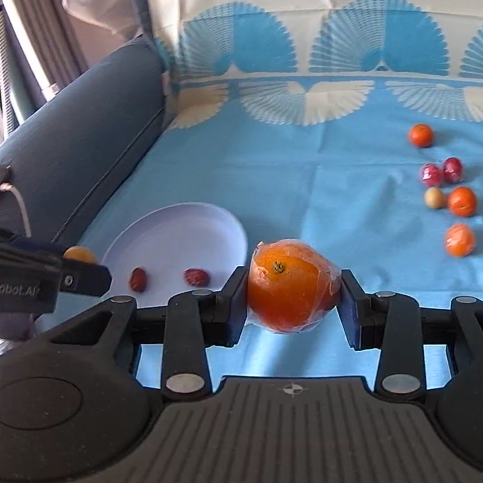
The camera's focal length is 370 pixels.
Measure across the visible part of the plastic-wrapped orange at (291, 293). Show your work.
True size: about 3.3 cm
Edges: (285, 332), (300, 241)
Apparent size = sqrt((300 - 285)^2 + (332 - 241)^2) = 92 px
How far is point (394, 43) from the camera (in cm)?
64.6
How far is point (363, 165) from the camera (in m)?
0.532
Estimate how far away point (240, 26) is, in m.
0.682
